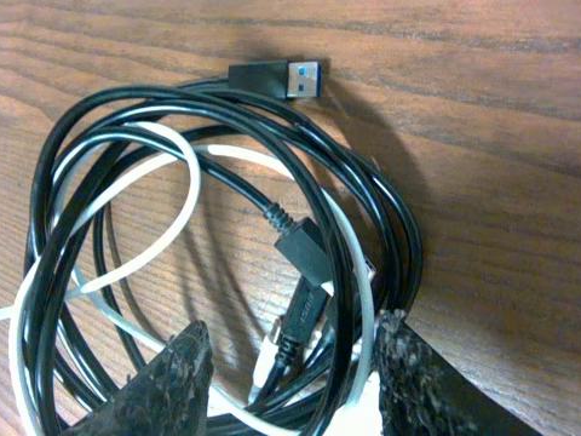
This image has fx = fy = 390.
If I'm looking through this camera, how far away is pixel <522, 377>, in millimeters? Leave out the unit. 113
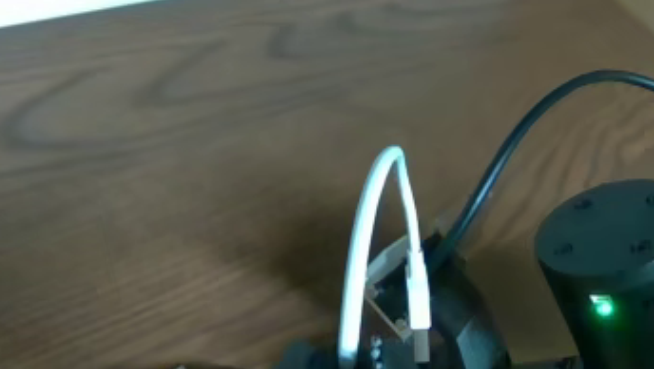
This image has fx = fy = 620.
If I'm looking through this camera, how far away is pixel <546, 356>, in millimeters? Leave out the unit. 468
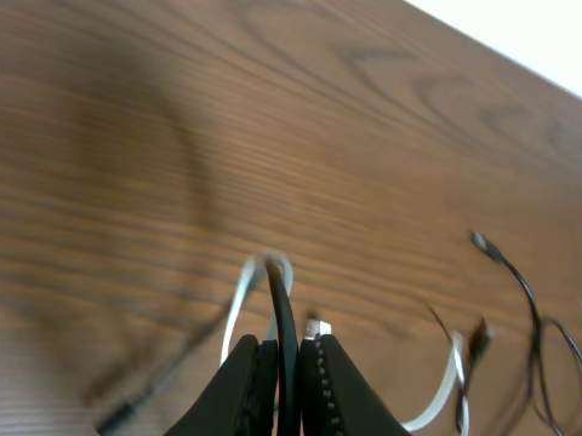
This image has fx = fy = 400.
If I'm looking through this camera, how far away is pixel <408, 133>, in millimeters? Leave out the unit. 383
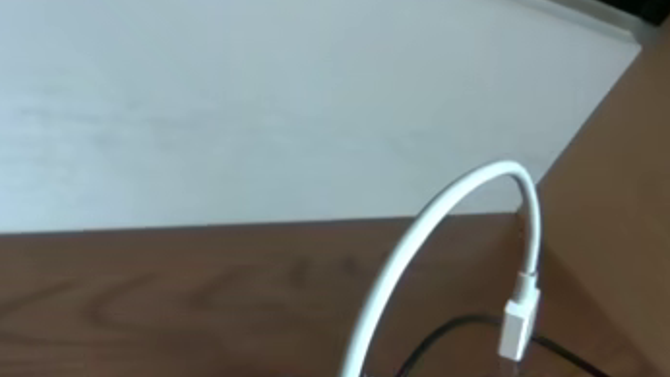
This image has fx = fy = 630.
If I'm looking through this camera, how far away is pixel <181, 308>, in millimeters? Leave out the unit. 622
